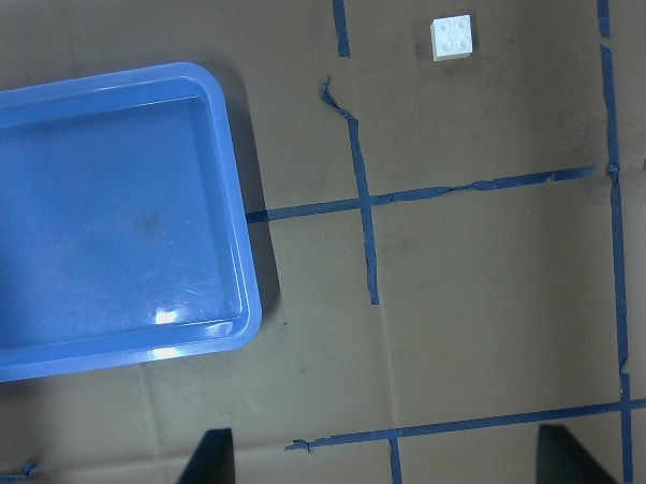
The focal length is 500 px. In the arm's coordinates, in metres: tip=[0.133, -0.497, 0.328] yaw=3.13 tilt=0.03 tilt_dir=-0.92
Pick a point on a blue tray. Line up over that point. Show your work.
Blue tray: pixel (127, 260)
Spot straight below the gripper: (365, 287)
Offset right in the image ≈ -0.235 m
Offset up in the image ≈ 0.031 m
Image right, in the arm's axes = (cos(yaw), sin(yaw)) = (cos(3.13), sin(3.13)) = (-1.000, 0.012)
Image up, in the arm's axes = (-sin(yaw), cos(yaw)) = (-0.012, -1.000)
Move = offset right * image right + offset up * image up = -0.235 * (-1.000, 0.012) + 0.031 * (-0.012, -1.000) = (0.235, -0.034) m
Target = tip + move = (0.133, -0.497) + (0.235, -0.034) = (0.368, -0.531) m
Distance to move = sqrt(0.235^2 + (-0.034)^2) = 0.237 m
Lined up to begin with (within 0.02 m)? 0.237 >= 0.02, so no
